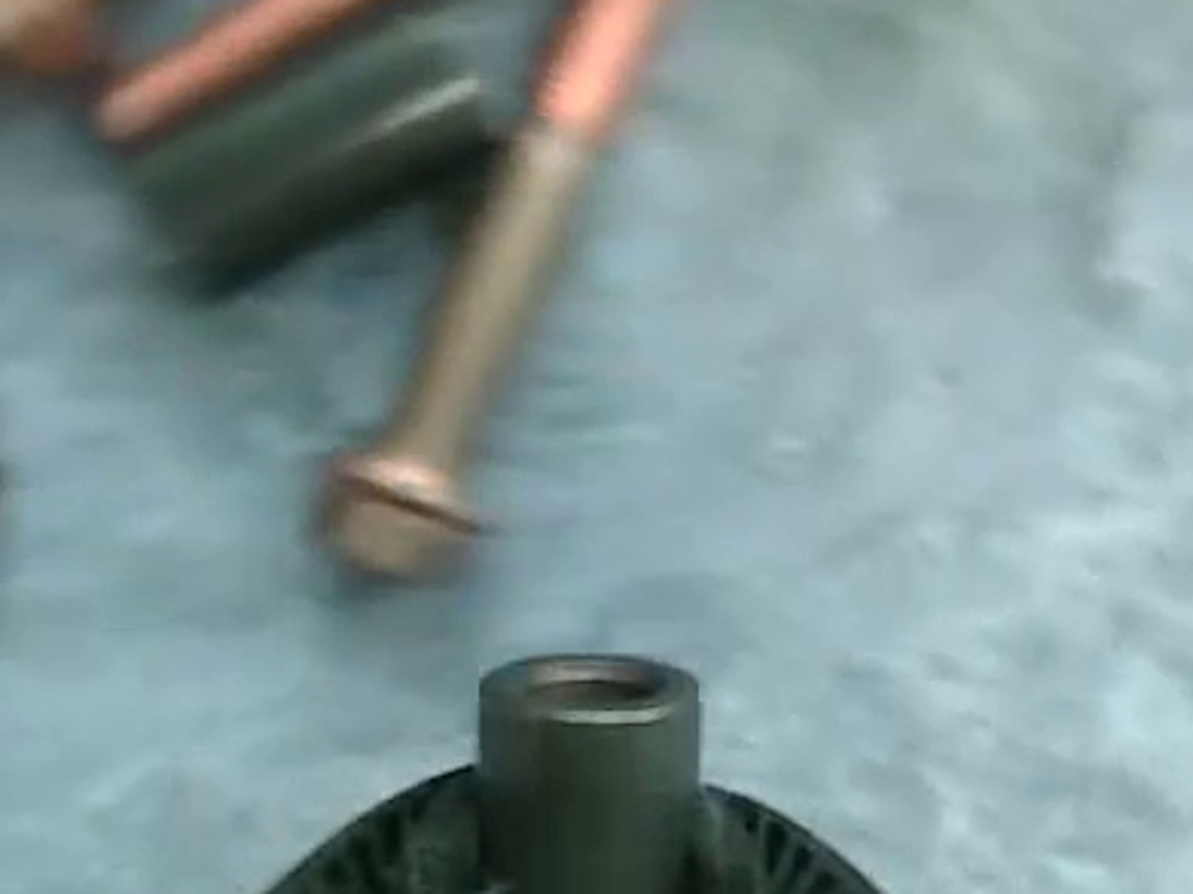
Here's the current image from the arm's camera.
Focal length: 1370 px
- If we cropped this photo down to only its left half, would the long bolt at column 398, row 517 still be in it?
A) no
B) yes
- B) yes
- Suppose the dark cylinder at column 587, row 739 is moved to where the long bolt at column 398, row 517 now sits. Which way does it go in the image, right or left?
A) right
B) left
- B) left
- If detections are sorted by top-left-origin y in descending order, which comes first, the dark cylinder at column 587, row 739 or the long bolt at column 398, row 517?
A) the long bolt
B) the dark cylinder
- B) the dark cylinder
